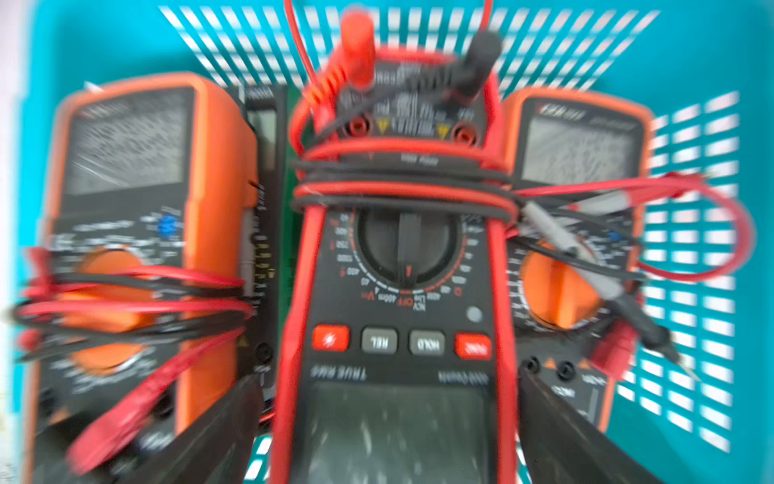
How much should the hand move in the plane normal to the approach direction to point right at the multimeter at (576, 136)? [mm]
Right: 98 mm and up: 70 mm
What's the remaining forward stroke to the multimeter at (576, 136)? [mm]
83 mm
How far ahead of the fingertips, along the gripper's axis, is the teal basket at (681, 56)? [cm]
10.3 cm
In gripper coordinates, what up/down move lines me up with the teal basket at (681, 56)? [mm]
Up: 104 mm
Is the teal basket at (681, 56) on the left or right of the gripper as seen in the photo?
Right
